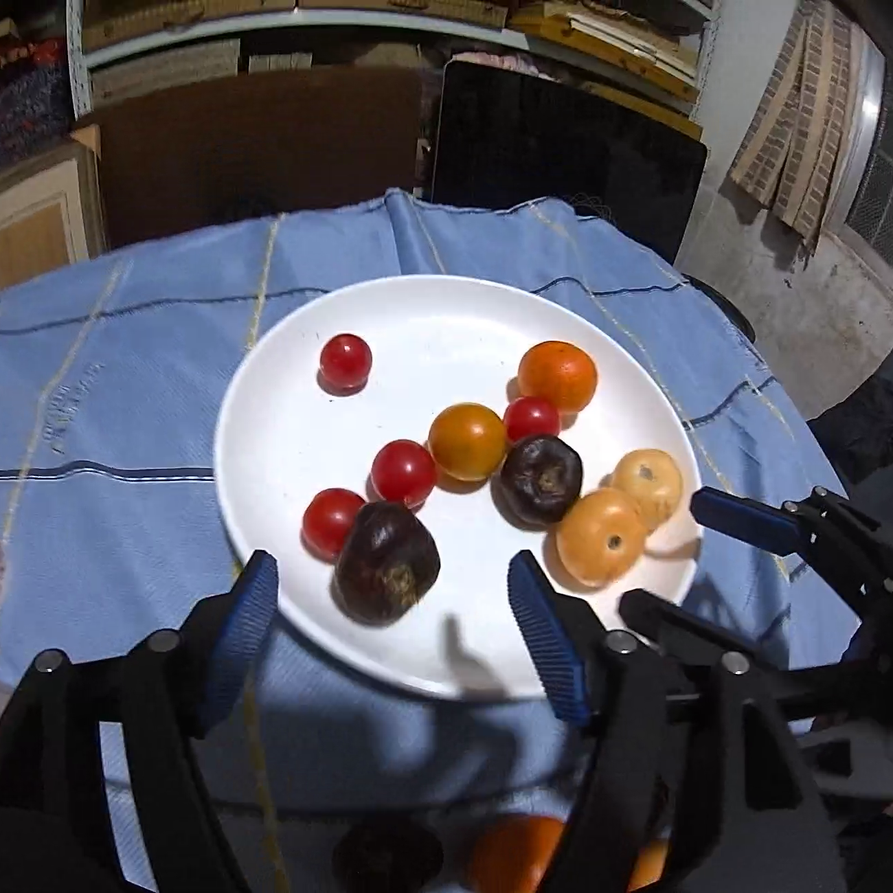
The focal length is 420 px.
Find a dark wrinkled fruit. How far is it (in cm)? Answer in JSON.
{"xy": [388, 565], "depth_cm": 14.7}
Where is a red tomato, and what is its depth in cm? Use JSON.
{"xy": [330, 513], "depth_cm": 16.5}
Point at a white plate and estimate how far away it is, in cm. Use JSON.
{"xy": [449, 339], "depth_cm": 26.8}
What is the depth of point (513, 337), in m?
0.27
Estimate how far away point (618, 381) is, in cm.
24.4
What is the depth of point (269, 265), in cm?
32.7
